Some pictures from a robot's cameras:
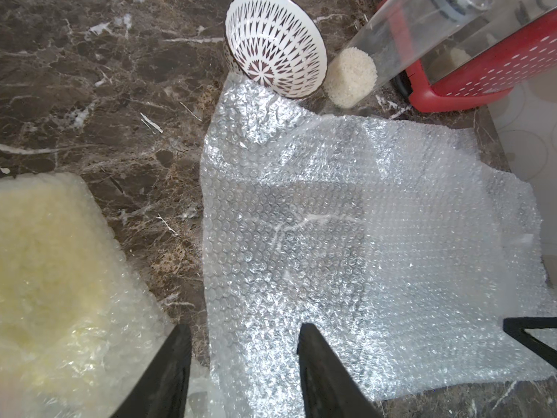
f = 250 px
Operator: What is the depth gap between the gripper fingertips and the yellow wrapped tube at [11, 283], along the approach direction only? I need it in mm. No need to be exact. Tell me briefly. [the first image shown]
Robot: Looks like 23 millimetres.
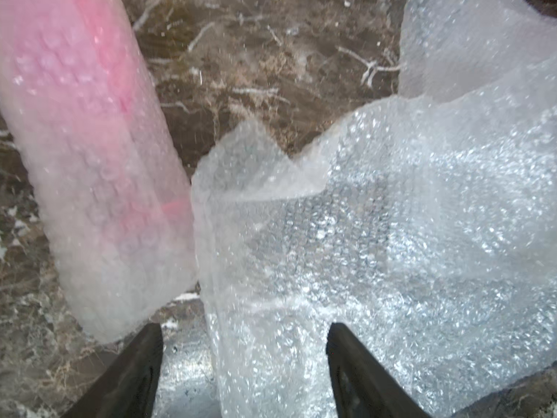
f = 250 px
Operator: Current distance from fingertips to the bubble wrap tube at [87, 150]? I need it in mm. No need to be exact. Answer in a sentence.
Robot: The fingertips are 118 millimetres from the bubble wrap tube at [87, 150].
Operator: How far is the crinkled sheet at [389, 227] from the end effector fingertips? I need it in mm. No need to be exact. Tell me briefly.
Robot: 219 millimetres, roughly.
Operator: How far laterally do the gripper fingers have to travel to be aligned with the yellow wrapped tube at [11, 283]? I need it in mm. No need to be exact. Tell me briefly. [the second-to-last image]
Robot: 109 millimetres left, approximately.
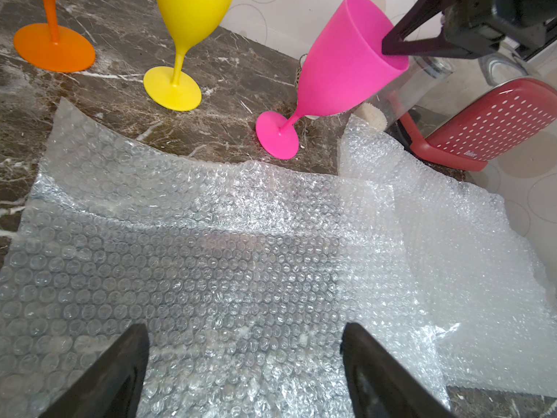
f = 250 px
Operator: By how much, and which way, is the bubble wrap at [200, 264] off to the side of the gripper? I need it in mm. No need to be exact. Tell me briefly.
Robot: 41 millimetres left, roughly.
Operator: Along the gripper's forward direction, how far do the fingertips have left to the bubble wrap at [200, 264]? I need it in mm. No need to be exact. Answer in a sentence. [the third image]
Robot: I'd say 116 millimetres.
